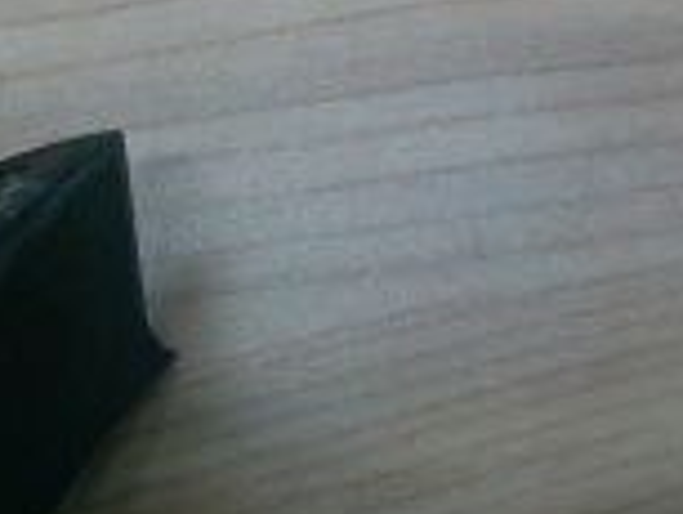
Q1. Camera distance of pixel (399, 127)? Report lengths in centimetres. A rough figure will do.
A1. Approximately 11 cm.

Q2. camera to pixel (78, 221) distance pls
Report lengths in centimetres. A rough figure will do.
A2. 8 cm, roughly.

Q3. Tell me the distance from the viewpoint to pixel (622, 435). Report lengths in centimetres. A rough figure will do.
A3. Around 9 cm.

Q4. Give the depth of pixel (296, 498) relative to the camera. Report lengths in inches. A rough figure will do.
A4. 4 in from the camera.

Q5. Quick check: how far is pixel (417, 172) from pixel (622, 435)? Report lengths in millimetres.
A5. It comes to 35 mm.

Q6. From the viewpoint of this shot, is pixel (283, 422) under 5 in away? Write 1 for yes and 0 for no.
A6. 1

